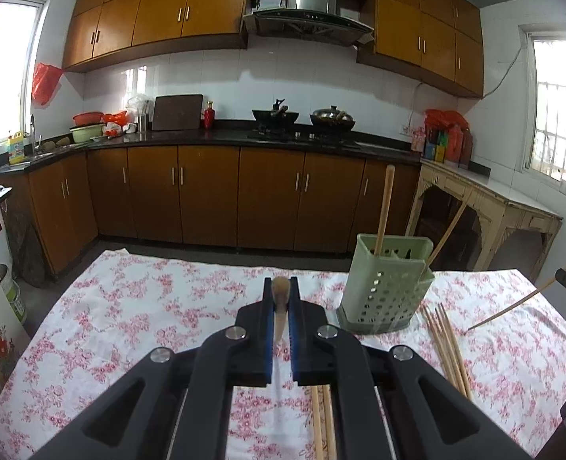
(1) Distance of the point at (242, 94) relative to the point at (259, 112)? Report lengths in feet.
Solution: Roughly 1.4 feet.
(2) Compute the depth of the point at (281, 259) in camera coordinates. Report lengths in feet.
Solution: About 5.4 feet.
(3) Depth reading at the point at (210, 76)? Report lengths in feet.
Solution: Maybe 5.2 feet.
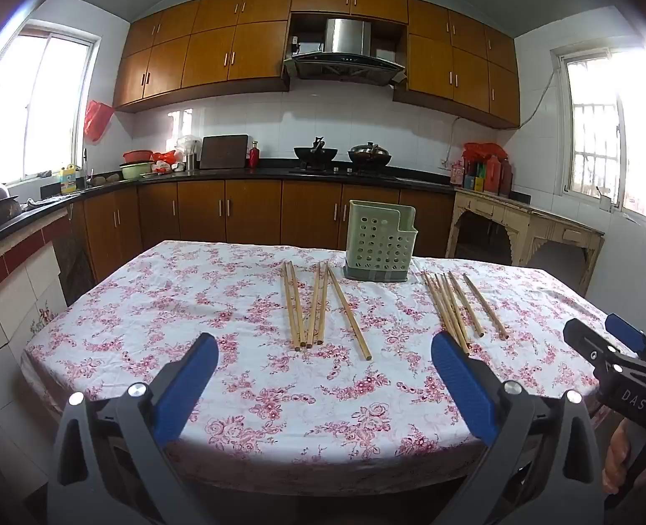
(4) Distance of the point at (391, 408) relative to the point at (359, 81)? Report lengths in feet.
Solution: Roughly 7.4 feet.
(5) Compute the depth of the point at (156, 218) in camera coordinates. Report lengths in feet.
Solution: About 5.2 feet.
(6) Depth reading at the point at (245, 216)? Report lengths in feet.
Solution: Maybe 5.3 feet.
